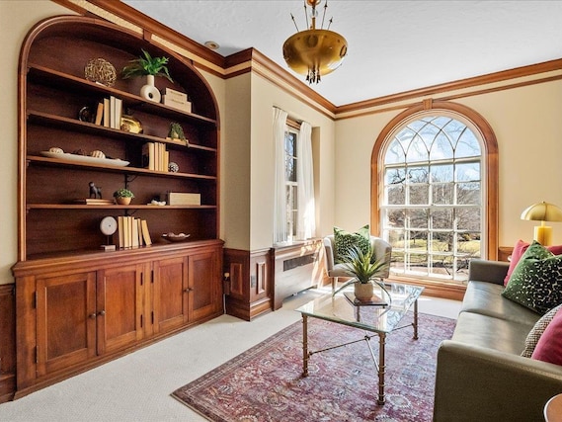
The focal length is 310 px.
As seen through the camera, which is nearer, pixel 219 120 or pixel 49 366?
pixel 49 366

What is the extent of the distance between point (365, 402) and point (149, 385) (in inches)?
55.9

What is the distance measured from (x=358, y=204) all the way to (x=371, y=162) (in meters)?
0.66

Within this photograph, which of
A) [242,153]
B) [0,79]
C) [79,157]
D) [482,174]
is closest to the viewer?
[0,79]

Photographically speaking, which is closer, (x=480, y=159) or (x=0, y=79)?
(x=0, y=79)

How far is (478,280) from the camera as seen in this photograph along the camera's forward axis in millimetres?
3143

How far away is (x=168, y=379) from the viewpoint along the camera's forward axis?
216cm

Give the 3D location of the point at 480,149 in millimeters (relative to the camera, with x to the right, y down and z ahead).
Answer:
(2572, -791, 4037)

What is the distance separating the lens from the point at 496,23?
2.73 metres

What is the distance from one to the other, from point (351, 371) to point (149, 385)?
1415mm

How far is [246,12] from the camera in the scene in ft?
8.43

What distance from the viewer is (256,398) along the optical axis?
76.7 inches

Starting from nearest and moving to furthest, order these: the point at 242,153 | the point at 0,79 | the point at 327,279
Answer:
1. the point at 0,79
2. the point at 242,153
3. the point at 327,279

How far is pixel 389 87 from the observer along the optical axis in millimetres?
4186

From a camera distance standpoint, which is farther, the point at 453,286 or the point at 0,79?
the point at 453,286

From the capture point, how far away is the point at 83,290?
2262 millimetres

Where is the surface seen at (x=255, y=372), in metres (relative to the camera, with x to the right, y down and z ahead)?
(-0.19, 1.17, 2.25)

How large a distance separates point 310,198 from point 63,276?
3.12 meters

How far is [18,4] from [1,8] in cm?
11

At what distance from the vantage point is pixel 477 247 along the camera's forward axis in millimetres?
4090

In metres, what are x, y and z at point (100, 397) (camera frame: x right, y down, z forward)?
(-1.15, 1.18, 1.95)

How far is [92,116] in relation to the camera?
2.55 meters

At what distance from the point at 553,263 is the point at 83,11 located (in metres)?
3.97
